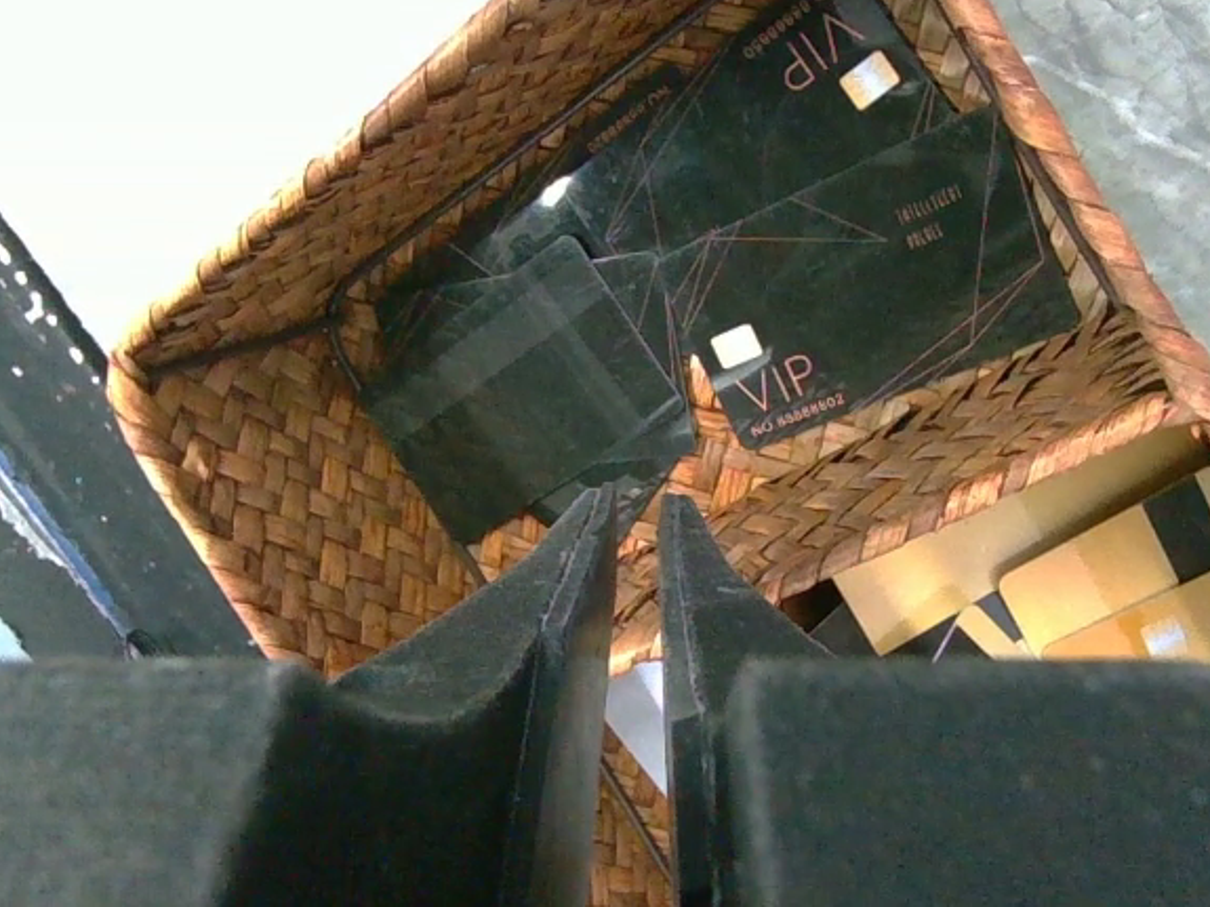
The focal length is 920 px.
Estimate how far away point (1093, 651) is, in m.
0.201
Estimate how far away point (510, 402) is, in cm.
25.2
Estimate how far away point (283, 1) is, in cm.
24.8
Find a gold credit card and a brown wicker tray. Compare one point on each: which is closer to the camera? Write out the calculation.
Gold credit card: pixel (1181, 533), depth ≈ 19.7 cm
Brown wicker tray: pixel (333, 558), depth ≈ 23.0 cm
Comparison: 19.7 < 23.0
Closer: gold credit card
